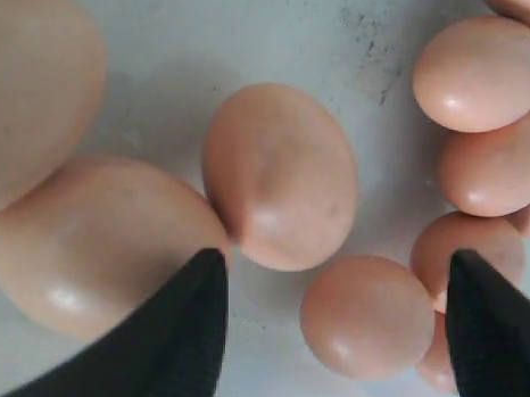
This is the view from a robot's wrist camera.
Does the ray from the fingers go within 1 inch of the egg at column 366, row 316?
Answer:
no
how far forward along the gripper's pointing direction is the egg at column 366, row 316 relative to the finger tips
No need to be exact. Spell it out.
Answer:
two inches
